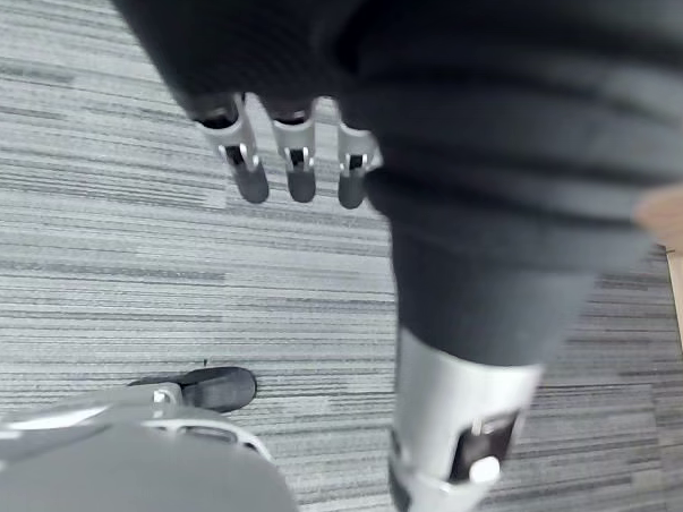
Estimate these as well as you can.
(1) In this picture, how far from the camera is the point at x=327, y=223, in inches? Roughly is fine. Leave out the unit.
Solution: 25
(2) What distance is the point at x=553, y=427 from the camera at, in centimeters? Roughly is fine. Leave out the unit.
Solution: 68
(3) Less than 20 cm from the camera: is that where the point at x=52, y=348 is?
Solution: No.
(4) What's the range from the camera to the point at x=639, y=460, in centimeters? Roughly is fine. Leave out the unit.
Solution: 71
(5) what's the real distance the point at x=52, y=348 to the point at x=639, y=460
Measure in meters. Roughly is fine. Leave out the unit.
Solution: 1.13
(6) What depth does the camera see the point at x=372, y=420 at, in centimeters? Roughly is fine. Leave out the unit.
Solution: 59
